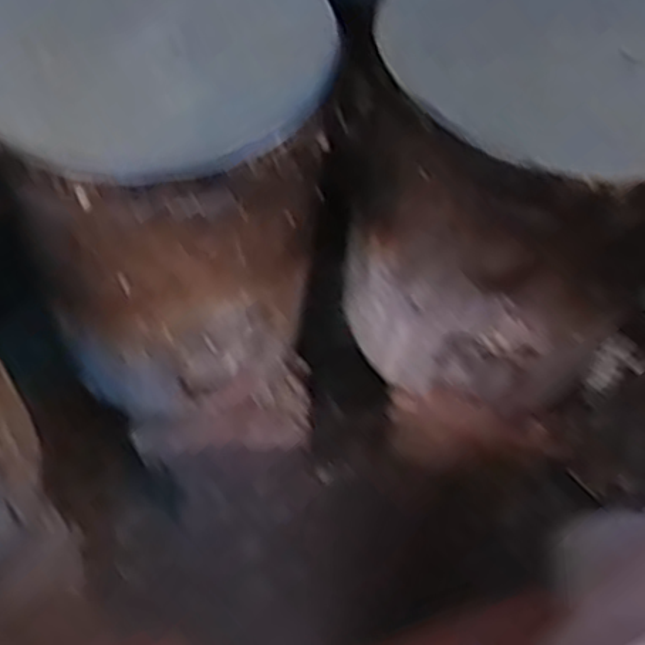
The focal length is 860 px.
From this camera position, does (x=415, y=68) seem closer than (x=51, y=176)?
No

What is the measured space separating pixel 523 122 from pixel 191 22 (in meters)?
0.341

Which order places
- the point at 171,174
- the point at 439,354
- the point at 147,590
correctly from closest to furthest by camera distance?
the point at 171,174
the point at 439,354
the point at 147,590

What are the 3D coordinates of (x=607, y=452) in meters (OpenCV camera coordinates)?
(0.362, 0.161, 1.151)

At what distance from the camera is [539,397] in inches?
45.57

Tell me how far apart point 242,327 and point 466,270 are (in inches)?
10.22

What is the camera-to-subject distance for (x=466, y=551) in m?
1.511

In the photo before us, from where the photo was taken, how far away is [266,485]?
1.475 meters

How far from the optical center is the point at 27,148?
2.369ft

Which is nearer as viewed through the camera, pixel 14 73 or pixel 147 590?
pixel 14 73

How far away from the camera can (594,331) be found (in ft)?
3.388

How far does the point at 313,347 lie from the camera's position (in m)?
1.572

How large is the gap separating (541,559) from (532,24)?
95.3cm

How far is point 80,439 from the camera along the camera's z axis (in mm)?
1531

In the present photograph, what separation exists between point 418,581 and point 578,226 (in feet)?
2.776

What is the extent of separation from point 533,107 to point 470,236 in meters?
0.148

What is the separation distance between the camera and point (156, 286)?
0.879 meters

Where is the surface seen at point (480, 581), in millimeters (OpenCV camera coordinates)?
(260, 425, 1510)

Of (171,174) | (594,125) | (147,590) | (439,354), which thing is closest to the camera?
(171,174)

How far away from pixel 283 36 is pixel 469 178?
0.230m

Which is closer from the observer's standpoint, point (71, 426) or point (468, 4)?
point (468, 4)

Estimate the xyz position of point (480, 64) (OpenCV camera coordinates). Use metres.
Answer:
(0.159, -0.261, 0.854)

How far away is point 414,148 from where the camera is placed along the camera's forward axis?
85.1 cm
